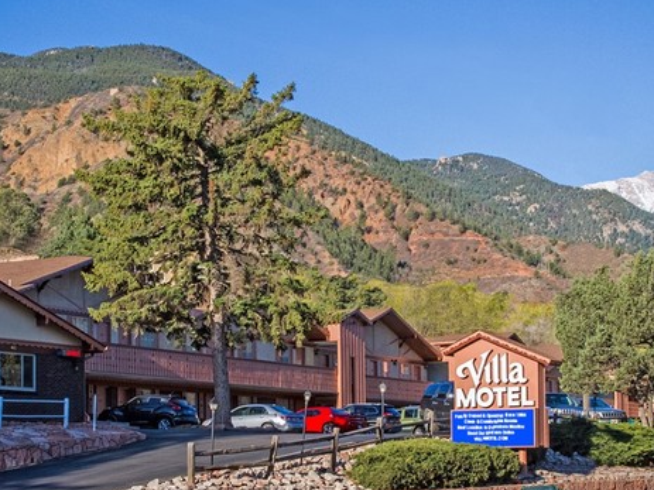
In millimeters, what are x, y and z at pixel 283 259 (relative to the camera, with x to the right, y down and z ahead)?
(-1695, 548, 52263)

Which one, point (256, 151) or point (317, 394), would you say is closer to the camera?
point (256, 151)

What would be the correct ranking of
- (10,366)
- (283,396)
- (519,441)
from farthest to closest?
1. (283,396)
2. (10,366)
3. (519,441)

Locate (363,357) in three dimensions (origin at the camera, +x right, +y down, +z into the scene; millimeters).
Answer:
(2061, 6341, 75586)

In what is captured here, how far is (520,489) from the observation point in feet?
109

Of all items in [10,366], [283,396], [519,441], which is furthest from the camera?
[283,396]

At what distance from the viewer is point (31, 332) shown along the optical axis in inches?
1872

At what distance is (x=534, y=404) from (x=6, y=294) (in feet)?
64.8

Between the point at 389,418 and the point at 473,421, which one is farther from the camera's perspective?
the point at 389,418

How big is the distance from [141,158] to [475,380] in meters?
20.1

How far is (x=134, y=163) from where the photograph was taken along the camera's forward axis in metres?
51.8

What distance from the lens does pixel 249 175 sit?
51446mm

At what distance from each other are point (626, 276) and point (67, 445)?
24.3m

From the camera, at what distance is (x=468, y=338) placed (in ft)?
117

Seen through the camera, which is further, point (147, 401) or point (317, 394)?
point (317, 394)

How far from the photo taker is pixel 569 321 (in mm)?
67169

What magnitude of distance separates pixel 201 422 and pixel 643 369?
2062 cm

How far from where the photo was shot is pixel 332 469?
34.9 m

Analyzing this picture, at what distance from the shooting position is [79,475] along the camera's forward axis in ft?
110

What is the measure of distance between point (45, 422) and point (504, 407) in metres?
16.8

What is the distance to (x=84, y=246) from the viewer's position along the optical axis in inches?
3098

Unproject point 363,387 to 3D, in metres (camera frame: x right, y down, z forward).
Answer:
(2.04, 7.93, 74.81)

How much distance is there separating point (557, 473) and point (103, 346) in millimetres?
18917
